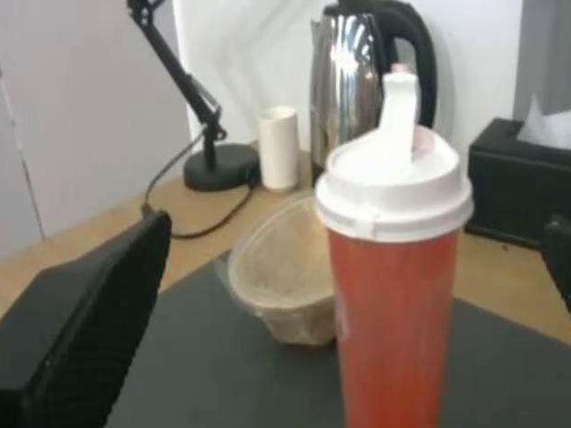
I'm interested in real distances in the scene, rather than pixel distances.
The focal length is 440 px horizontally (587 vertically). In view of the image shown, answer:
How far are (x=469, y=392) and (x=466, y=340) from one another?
0.203ft

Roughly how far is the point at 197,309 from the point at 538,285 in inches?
15.68

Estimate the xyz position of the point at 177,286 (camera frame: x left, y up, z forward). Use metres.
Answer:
(0.134, -0.068, 0.565)

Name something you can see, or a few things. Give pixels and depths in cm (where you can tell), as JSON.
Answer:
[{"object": "cup", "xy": [395, 337], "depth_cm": 24.3}, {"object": "bowl", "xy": [286, 282]}]

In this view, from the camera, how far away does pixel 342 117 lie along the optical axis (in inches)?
27.09

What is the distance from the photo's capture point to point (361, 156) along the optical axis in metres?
0.257

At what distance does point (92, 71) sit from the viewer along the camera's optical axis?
1112 millimetres

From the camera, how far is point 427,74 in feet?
2.121

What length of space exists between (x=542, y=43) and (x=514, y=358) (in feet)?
1.383

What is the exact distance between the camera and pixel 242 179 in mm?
815

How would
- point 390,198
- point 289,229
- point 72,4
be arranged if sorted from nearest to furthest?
point 390,198
point 289,229
point 72,4

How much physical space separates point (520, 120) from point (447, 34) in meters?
0.151

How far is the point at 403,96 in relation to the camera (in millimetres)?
256

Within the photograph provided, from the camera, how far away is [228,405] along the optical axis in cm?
40.1

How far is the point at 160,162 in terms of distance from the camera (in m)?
1.243

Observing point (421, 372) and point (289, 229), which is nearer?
point (421, 372)

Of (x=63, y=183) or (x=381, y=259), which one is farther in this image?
(x=63, y=183)

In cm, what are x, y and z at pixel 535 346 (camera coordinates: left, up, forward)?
(-24.6, -9.8, 41.5)
